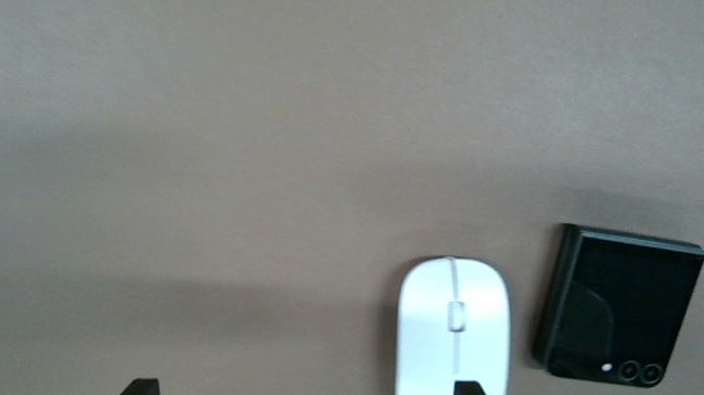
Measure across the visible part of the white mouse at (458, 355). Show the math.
Real span ≈ 5.5 cm
Edges: (398, 353), (508, 357)
Span in pixels = sqrt((508 - 398)^2 + (357 - 353)^2) = 110 px
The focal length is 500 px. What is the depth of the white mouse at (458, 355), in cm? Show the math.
Depth = focal length * real span / span in pixels = 500 * 5.5 / 110 = 25.0 cm
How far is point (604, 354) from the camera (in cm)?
27.0
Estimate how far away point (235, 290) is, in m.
0.26
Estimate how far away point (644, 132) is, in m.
0.26
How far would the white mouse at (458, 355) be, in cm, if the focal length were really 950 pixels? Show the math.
Depth = focal length * real span / span in pixels = 950 * 5.5 / 110 = 47.5 cm
